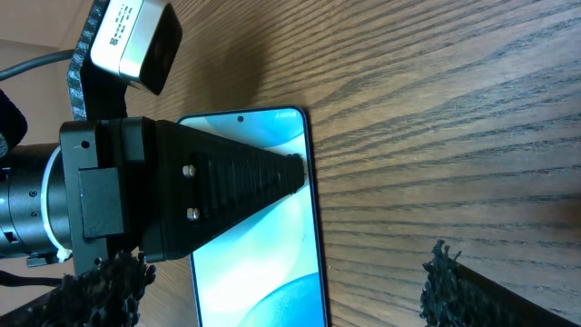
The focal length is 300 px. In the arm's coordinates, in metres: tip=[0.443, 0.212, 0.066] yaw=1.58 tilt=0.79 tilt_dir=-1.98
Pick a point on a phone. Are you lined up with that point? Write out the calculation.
Phone: pixel (257, 267)
Where the gripper would land, going straight down: (389, 216)
Offset right in the image ≈ -0.067 m
Offset up in the image ≈ -0.039 m
Image right, in the arm's axes = (cos(yaw), sin(yaw)) = (cos(1.58), sin(1.58)) = (-0.009, 1.000)
Image up, in the arm's axes = (-sin(yaw), cos(yaw)) = (-1.000, -0.009)
Move = offset right * image right + offset up * image up = -0.067 * (-0.009, 1.000) + (-0.039) * (-1.000, -0.009) = (0.040, -0.067) m
Goal = tip + move = (0.443, 0.212) + (0.040, -0.067) = (0.483, 0.145) m
Length of the move = sqrt(0.040^2 + (-0.067)^2) = 0.078 m
Lined up (within 0.02 m)? 0.078 >= 0.02, so no
